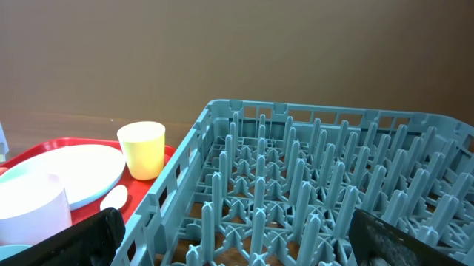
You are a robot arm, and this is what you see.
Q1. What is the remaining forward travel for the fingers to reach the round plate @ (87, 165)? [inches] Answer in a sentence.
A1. The forward offset of the round plate @ (87, 165) from the gripper's fingertips along the gripper's pointing direction is 11.6in.

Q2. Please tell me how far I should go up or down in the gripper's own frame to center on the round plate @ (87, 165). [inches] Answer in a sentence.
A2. The gripper's vertical error to the round plate @ (87, 165), expressed in its own frame, is 6.5in down.

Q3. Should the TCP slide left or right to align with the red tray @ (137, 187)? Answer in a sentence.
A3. In this image, the red tray @ (137, 187) sits on the gripper's left.

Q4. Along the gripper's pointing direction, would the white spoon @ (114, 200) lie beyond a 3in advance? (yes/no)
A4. Yes

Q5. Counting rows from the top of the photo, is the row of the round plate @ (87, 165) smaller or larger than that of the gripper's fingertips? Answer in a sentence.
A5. The row number is smaller for the round plate @ (87, 165).

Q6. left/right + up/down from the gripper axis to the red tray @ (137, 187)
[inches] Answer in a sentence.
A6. The in-plane displacement from the gripper axis to the red tray @ (137, 187) amounts to 6.2in to the left and 6.7in down.

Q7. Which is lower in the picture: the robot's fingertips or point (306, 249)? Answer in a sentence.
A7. Point (306, 249) is lower in the picture.

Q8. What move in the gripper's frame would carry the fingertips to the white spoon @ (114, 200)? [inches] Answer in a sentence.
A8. The TCP reaches the white spoon @ (114, 200) after a tool-frame translation of 6.9in to the left, 6.4in down and 7.9in forward.

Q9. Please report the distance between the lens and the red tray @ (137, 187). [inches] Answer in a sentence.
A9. The distance from the camera to the red tray @ (137, 187) is 15.2in.

